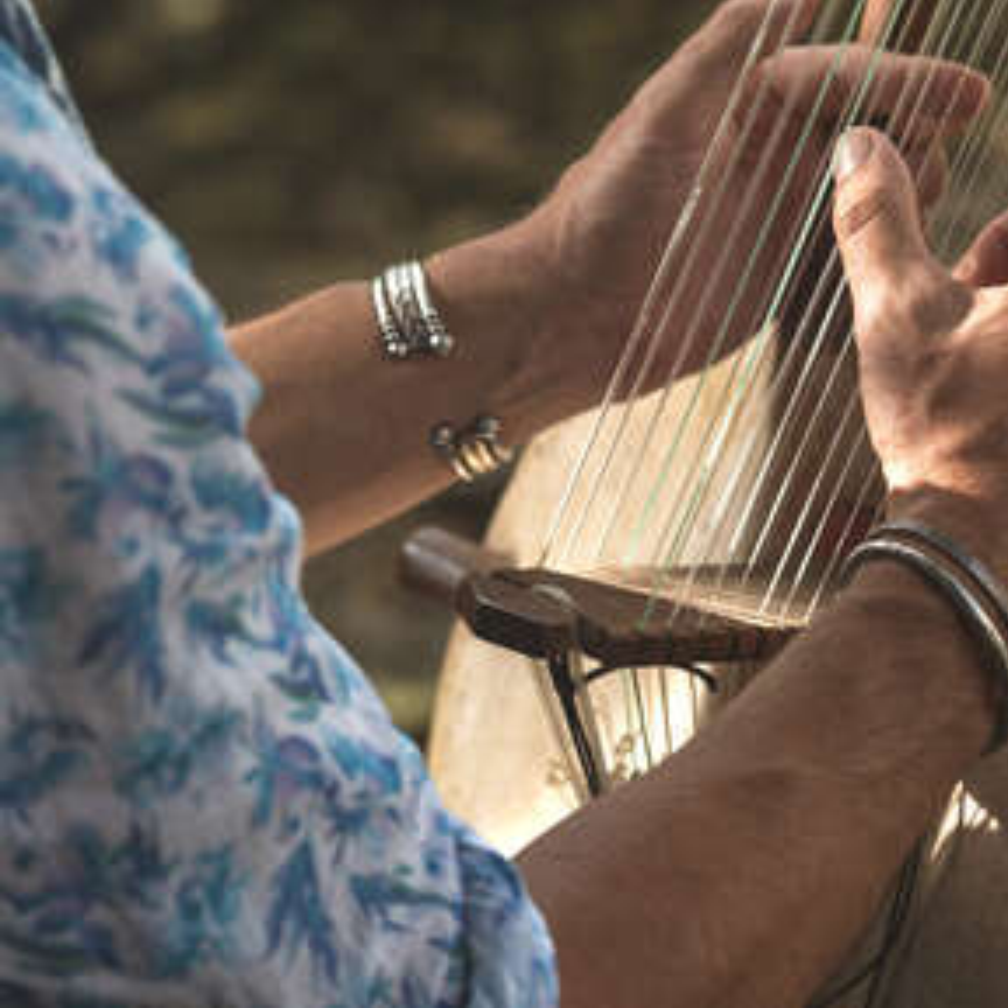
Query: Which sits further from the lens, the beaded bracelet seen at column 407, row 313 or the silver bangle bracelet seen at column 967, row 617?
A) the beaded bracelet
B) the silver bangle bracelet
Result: A) the beaded bracelet
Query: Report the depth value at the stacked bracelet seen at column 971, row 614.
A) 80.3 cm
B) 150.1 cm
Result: A) 80.3 cm
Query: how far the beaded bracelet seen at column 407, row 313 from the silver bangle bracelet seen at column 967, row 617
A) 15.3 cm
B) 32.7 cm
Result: B) 32.7 cm
